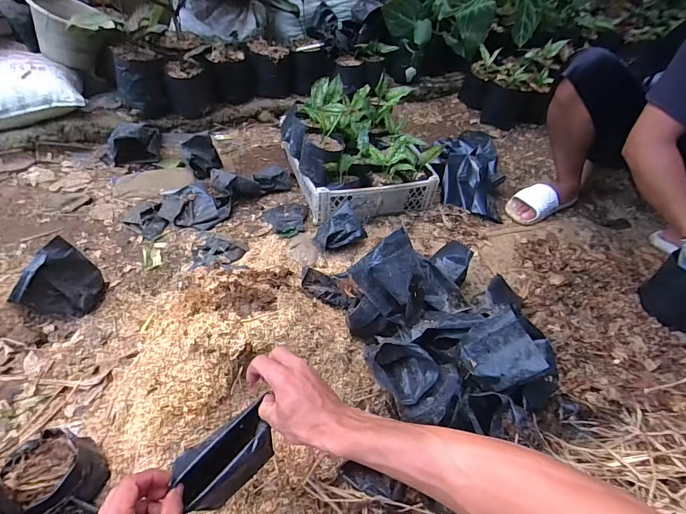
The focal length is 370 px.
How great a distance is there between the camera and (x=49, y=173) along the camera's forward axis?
1201mm

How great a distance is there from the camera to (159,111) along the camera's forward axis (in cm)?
131.6

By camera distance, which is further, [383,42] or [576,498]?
[383,42]

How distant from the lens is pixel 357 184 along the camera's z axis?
3.549 feet

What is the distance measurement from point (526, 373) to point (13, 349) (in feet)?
3.302

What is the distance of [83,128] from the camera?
1263 mm

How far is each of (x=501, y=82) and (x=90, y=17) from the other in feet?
4.935

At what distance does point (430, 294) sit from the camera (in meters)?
0.774

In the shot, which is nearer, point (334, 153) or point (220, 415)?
point (220, 415)

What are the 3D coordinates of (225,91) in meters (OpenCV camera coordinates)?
(-0.441, -0.619, 1.385)

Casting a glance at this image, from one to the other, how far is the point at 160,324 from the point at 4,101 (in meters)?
1.025

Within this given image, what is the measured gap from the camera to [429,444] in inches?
13.65

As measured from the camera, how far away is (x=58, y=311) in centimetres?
81.0

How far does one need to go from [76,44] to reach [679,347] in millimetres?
1894

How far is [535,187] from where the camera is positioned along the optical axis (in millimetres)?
1204

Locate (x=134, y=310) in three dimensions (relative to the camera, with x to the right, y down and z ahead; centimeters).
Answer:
(-48.1, 12.2, 85.4)

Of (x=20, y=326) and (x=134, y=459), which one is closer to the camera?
(x=134, y=459)

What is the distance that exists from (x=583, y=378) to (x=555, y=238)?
509 mm

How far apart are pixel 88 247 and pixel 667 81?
1.525 m

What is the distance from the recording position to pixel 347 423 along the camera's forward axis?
392 millimetres

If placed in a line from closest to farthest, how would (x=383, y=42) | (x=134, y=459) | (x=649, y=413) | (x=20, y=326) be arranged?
(x=134, y=459) < (x=649, y=413) < (x=20, y=326) < (x=383, y=42)

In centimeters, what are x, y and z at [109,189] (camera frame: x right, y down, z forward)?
(-73.1, -21.0, 115.8)

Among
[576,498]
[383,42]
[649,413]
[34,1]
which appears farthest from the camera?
[383,42]
